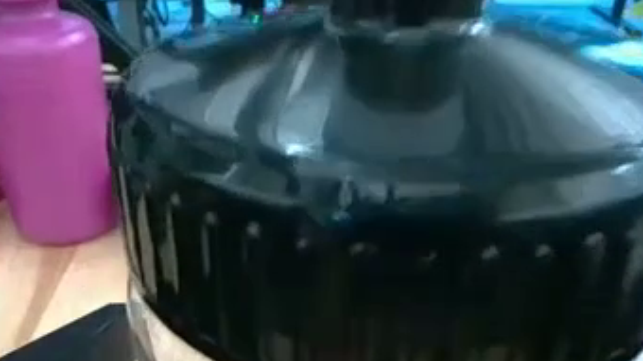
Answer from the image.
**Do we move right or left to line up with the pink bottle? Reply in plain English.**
To reach the pink bottle, the hand has to go left.

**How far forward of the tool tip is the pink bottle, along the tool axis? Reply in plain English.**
Along where the gripper points, the separation between its tips and the pink bottle is 25.4 cm.

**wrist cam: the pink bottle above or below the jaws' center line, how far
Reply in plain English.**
To bring the jaws onto the pink bottle vertically in the wrist view, the gripper should travel 3.2 cm up.

